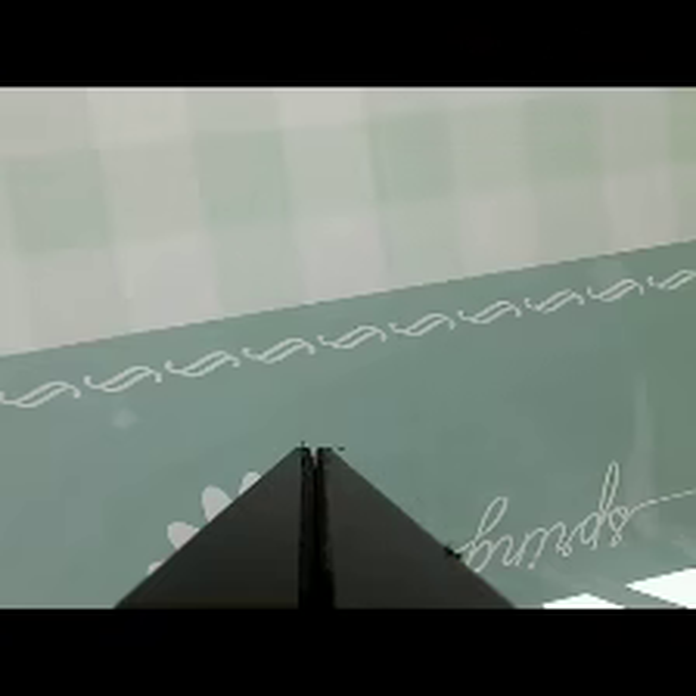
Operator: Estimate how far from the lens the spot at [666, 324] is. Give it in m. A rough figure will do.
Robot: 0.38 m.
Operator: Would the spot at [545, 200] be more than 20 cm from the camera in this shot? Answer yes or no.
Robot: Yes.
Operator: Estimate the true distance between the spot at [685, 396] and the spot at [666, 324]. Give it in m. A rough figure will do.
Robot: 0.04 m.
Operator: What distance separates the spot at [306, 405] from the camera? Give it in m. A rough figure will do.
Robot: 0.34 m.
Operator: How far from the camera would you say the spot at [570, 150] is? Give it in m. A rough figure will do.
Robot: 0.36 m.
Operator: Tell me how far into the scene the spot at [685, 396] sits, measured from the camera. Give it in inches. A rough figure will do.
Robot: 15 in.
